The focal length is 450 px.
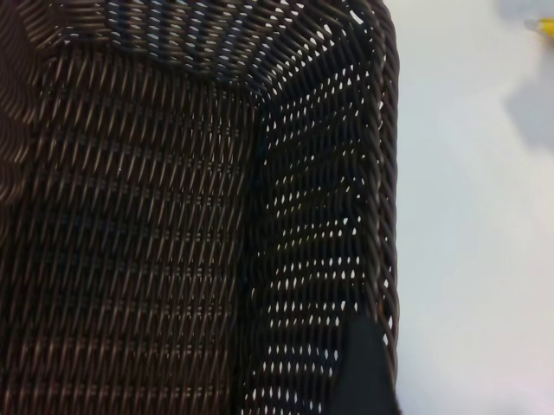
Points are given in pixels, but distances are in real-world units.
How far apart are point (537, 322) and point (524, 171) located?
14.3 centimetres

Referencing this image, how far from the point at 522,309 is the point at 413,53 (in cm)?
25.2

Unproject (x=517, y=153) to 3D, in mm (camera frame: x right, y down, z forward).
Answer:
(230, -42, 442)

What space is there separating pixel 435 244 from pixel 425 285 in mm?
37

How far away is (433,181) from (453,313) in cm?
11.1

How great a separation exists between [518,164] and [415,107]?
0.133 m

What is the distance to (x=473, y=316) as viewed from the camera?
1.249 feet

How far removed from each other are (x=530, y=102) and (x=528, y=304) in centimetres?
20.5

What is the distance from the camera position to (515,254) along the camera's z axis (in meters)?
0.417

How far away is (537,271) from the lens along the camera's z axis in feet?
1.398

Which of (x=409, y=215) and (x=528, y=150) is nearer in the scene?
(x=409, y=215)

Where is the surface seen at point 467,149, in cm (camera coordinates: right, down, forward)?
(16.9, -4.3, 41.2)

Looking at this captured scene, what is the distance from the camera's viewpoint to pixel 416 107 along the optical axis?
1.287 feet

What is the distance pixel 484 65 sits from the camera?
0.443m

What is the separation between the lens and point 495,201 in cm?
41.8

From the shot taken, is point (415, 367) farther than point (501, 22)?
No

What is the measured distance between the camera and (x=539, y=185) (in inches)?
17.68

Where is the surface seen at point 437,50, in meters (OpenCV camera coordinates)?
(0.144, -0.135, 0.417)

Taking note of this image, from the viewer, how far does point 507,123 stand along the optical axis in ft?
1.454

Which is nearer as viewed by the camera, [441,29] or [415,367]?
[415,367]

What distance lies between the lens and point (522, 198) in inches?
17.10
